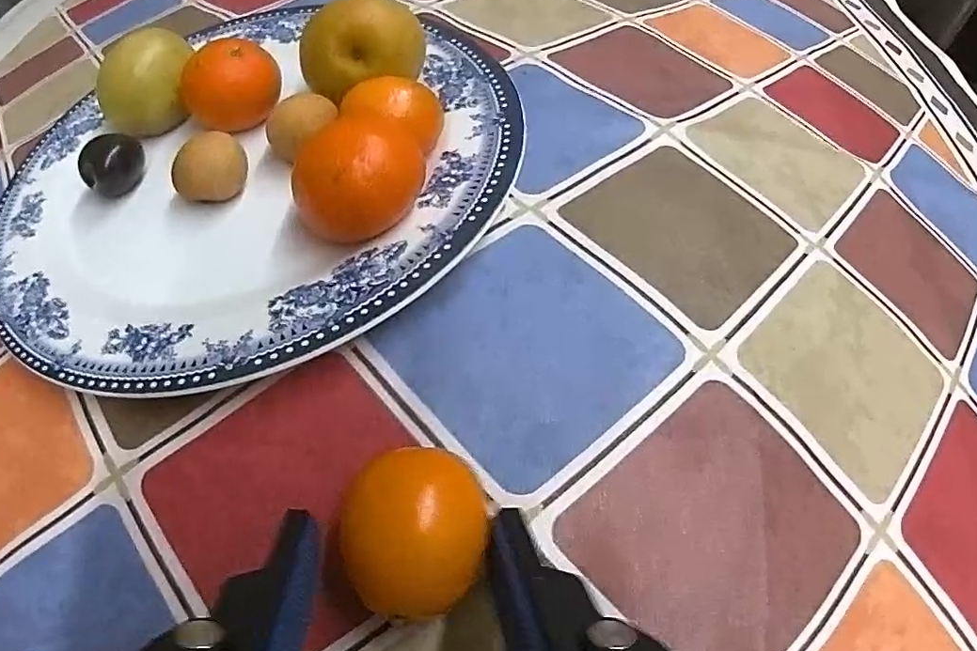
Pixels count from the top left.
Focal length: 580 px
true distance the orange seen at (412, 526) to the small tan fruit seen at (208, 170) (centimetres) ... 13.8
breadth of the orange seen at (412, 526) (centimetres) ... 3.0
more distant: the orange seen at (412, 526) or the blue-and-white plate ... blue-and-white plate
